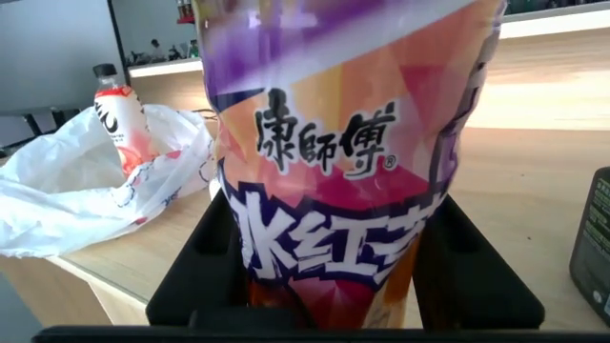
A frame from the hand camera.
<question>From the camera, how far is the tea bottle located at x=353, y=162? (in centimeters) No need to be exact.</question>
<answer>6</answer>
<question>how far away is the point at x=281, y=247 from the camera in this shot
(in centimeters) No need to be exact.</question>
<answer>7</answer>
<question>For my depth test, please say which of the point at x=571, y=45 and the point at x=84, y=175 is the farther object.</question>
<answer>point at x=84, y=175</answer>
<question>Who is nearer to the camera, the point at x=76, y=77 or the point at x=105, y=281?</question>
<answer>point at x=105, y=281</answer>
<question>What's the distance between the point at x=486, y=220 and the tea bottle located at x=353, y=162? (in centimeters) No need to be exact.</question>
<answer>33</answer>
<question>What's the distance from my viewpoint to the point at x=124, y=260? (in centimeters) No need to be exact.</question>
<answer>37</answer>
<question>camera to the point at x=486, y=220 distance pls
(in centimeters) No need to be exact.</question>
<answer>33</answer>
